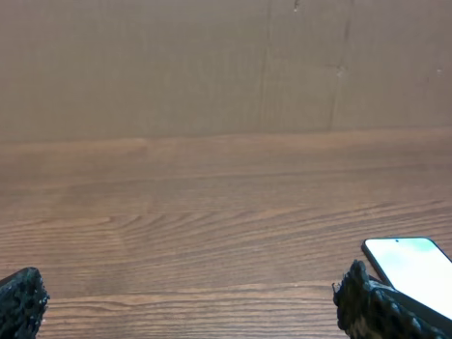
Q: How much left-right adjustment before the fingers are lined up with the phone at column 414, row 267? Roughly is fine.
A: Right: 22 cm
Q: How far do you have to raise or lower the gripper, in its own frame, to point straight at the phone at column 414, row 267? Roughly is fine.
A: Down: 15 cm
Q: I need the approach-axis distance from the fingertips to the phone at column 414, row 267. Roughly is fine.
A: 17 cm
